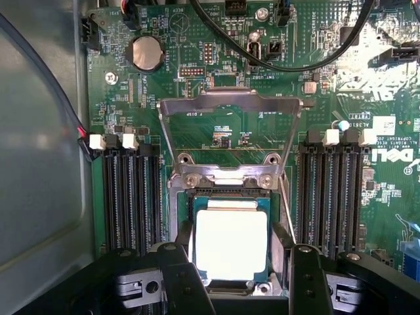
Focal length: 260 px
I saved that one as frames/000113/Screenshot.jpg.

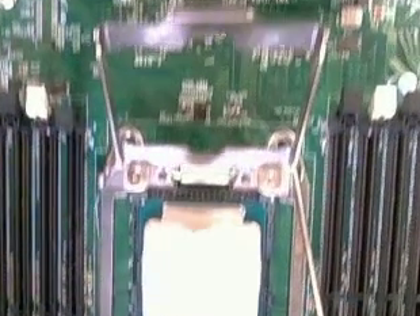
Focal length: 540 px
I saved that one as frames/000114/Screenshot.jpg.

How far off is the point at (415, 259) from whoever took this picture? 199 mm.
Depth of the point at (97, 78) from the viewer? 198 mm.
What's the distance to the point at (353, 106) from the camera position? 181 mm.
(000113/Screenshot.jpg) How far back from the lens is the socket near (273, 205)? 164 mm.
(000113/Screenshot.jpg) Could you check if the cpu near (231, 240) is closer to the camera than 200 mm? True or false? True.
